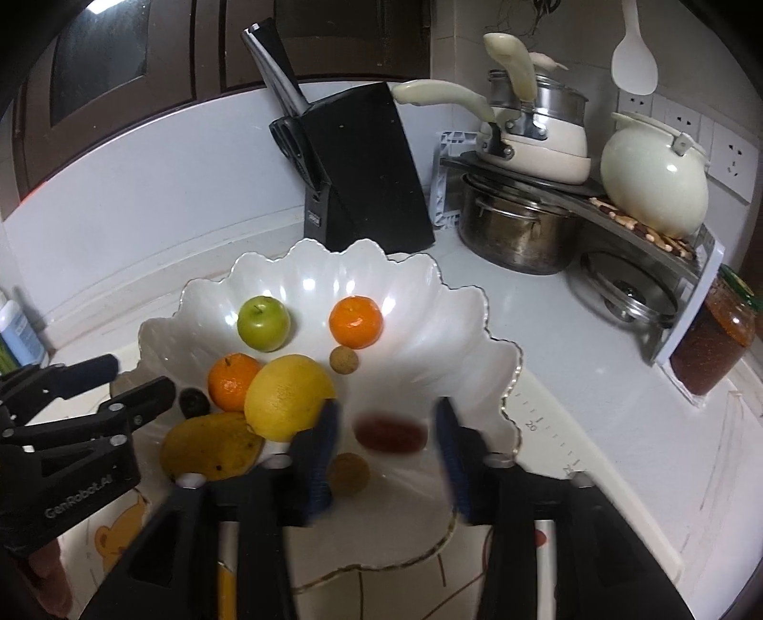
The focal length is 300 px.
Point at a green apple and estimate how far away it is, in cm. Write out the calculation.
Location: (263, 324)
Opposite edges: (255, 349), (272, 297)
Apparent size = sqrt((272 - 255)**2 + (349 - 297)**2) = 55 px
True size ~ 4.6 cm
Distance from the camera = focal length * true size / apparent size = 300 * 4.6 / 55 = 25.1 cm
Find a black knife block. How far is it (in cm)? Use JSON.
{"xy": [369, 194], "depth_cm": 31.1}
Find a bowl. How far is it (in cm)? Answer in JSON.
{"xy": [435, 347], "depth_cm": 23.5}
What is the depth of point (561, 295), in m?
0.34
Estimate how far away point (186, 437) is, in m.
0.14
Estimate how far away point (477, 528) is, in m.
0.15
